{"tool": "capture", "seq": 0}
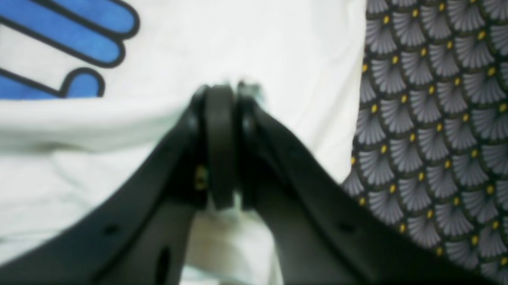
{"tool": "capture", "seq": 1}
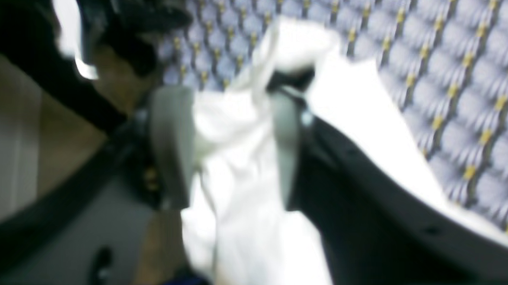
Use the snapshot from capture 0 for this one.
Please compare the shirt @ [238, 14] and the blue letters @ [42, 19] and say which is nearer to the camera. The blue letters.
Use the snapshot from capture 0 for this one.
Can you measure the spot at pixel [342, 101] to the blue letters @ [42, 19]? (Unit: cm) 17.1 cm.
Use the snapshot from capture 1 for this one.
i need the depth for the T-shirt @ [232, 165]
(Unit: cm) 23.2 cm.
